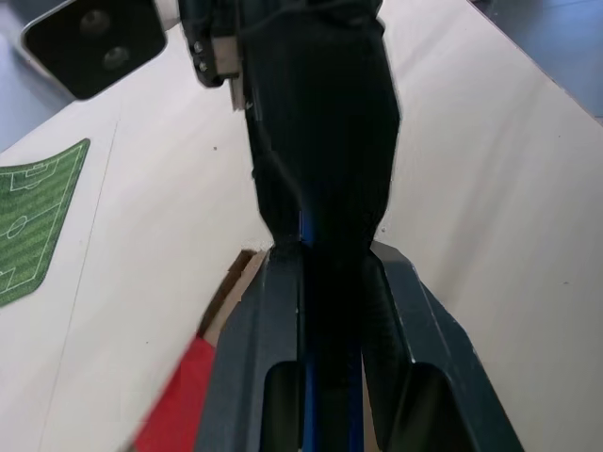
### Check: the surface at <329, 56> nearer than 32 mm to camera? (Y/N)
N

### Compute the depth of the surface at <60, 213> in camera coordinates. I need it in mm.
Looks like 476 mm.

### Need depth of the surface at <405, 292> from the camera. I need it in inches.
2.7 in from the camera.

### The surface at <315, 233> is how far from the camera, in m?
Approximately 0.078 m.

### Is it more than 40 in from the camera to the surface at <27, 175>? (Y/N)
N

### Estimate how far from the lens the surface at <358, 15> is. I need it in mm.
71 mm.

